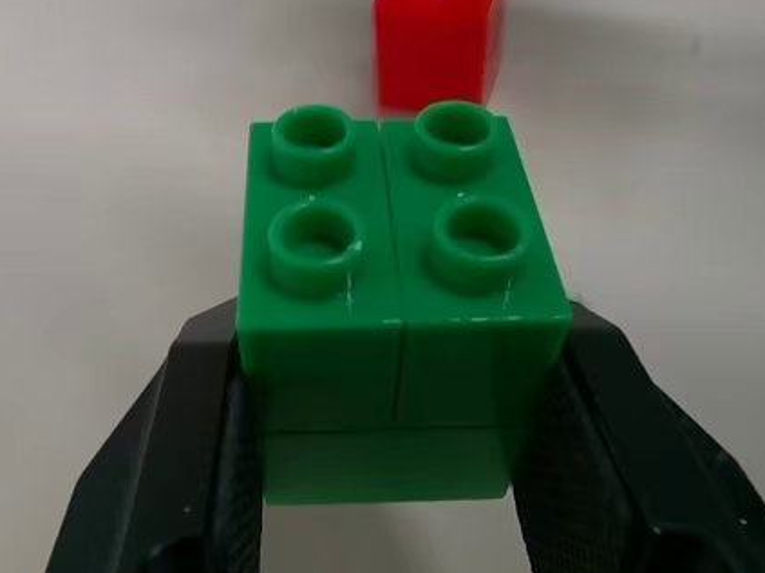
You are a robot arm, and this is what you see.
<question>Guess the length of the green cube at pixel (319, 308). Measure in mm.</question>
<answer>39 millimetres</answer>
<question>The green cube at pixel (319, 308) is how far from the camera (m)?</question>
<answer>0.07 metres</answer>
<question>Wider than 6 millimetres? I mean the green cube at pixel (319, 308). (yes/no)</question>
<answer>Yes</answer>
